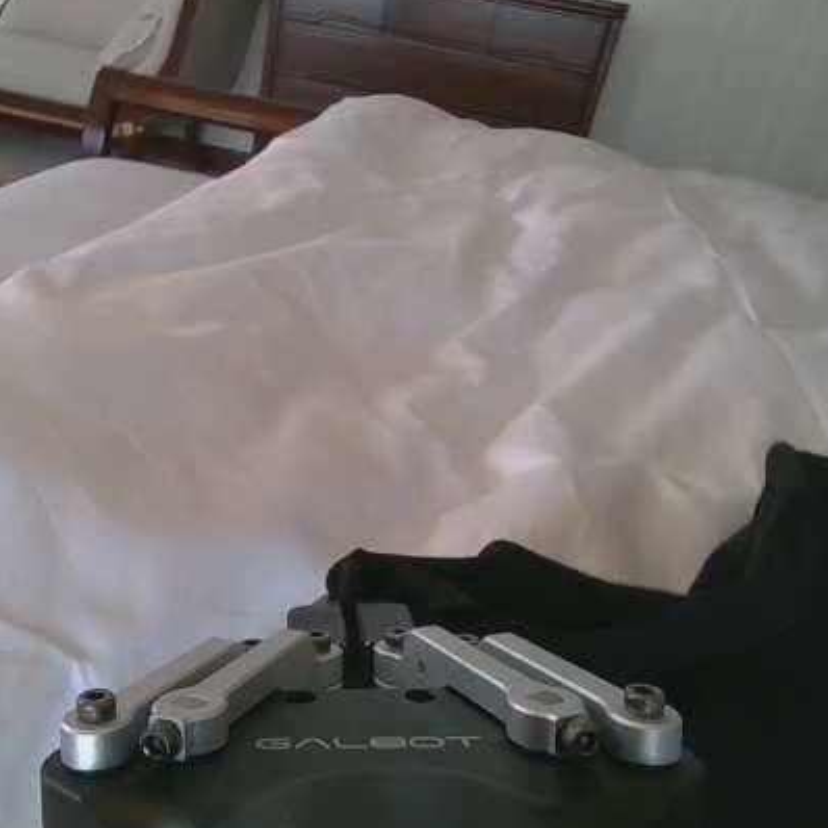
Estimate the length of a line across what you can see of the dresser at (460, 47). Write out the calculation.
Actual span ≈ 110.9 cm
Edges: (273, 21), (609, 68)
Apparent span = √((609 - 273)² + (68 - 21)²) = 339 px
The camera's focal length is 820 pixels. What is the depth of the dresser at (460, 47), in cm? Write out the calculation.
Depth = focal length × actual span / apparent span = 820 × 110.9 / 339 = 268.3 cm
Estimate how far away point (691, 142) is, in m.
3.053
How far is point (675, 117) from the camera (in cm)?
303.2
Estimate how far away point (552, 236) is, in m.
0.757
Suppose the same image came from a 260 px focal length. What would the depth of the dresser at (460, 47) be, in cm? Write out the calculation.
Depth = focal length × actual span / apparent span = 260 × 110.9 / 339 = 85.1 cm
